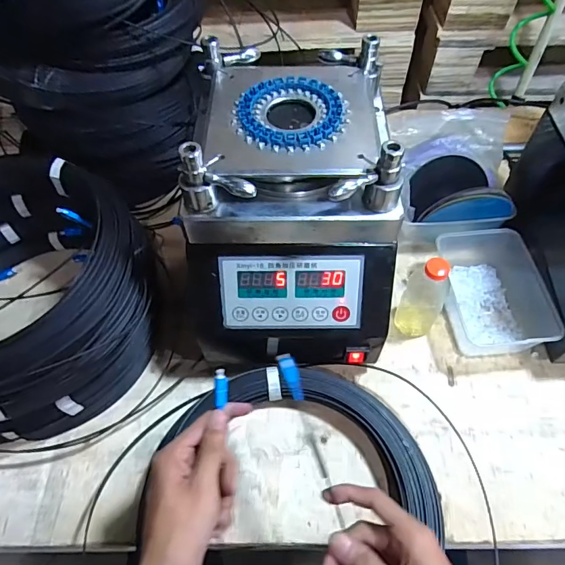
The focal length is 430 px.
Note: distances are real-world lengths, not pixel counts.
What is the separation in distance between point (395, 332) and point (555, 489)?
0.833 ft

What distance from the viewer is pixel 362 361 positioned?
521 millimetres

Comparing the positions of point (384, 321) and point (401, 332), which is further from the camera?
point (401, 332)

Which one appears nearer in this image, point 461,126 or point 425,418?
point 425,418

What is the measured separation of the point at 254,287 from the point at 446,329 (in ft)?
0.976

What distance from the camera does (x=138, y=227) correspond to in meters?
0.519

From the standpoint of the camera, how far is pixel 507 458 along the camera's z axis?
0.506m

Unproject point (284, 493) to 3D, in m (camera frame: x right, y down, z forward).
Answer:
(0.002, 0.243, 0.495)

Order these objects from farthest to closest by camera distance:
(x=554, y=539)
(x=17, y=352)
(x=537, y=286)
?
(x=537, y=286) → (x=554, y=539) → (x=17, y=352)

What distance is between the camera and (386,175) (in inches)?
15.09

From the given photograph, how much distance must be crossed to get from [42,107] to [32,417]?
1.391 ft

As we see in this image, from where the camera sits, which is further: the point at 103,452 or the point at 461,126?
the point at 461,126

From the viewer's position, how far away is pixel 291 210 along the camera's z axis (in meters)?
0.413

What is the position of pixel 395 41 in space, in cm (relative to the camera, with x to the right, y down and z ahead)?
(22.8, -48.9, 86.9)

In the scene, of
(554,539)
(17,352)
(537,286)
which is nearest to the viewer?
(17,352)

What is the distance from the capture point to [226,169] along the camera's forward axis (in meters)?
0.399

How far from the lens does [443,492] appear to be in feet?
1.625

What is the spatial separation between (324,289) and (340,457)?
0.211m

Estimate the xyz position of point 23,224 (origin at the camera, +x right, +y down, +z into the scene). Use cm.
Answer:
(-37.7, -8.5, 62.5)

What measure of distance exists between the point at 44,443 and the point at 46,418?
64 mm

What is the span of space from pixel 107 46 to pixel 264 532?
24.65 inches

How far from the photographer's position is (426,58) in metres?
0.912

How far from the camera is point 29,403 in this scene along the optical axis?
45.1cm
